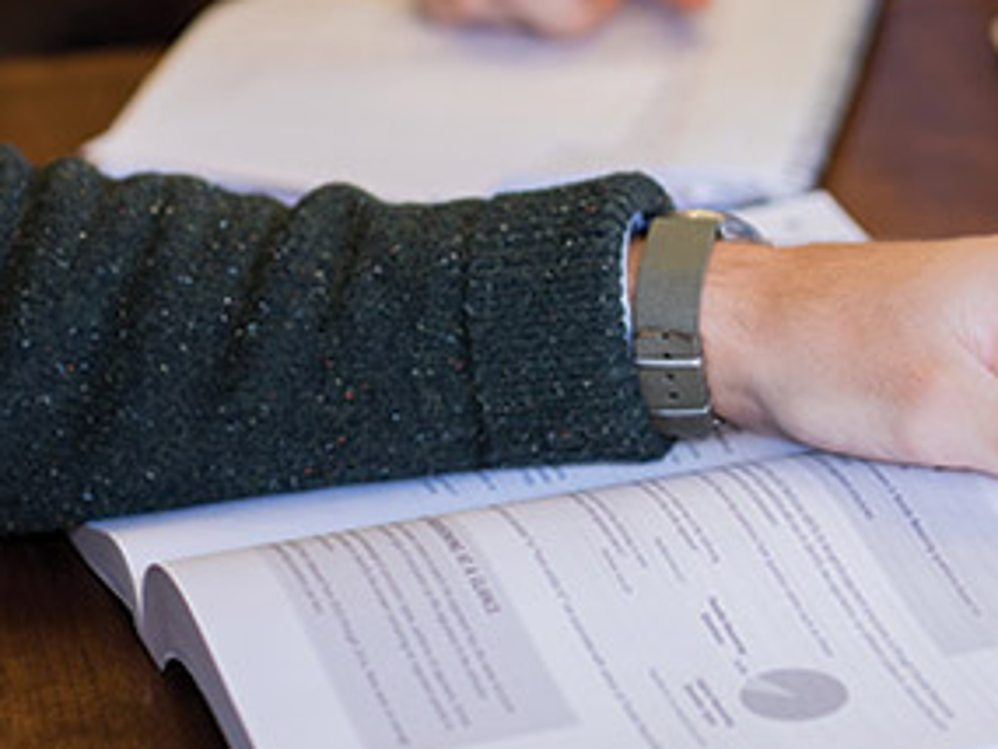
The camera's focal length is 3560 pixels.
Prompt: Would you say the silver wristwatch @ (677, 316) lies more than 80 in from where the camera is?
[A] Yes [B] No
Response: B

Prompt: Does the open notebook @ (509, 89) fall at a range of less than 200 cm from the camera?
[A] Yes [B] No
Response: A

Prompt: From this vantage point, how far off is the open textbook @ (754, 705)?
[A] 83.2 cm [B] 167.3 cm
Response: A

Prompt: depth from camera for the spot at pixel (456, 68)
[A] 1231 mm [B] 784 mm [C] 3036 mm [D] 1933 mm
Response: A

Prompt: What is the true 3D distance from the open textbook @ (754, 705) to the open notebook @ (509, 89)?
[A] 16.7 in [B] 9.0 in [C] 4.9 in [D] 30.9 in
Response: A

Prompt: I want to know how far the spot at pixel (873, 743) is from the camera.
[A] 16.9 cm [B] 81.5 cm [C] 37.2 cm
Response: B

